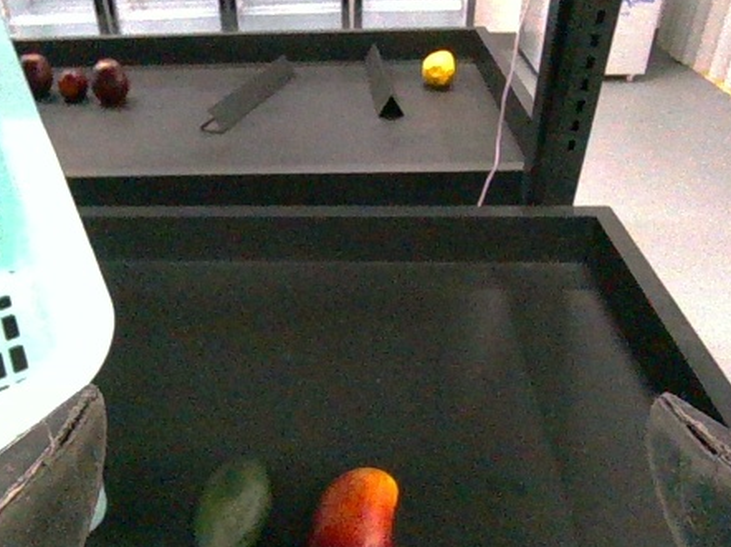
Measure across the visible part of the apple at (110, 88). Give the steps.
Actual span: about 9.2 cm
Edge pixels: (110, 60), (110, 106)
Apparent span = 106 - 60 = 46 px
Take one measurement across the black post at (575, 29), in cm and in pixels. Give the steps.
Actual span: about 7.0 cm
Edge pixels: (548, 23), (610, 38)
Apparent span = sqrt((610 - 548)^2 + (38 - 23)^2) = 64 px
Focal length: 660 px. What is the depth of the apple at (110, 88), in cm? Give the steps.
Distance from the camera = focal length * actual span / apparent span = 660 * 9.2 / 46 = 132.0 cm
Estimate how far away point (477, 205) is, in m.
0.922
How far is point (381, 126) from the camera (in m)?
1.197
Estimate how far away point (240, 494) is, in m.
0.507
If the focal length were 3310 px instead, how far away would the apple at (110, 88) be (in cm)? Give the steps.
Distance from the camera = focal length * actual span / apparent span = 3310 * 9.2 / 46 = 662.0 cm
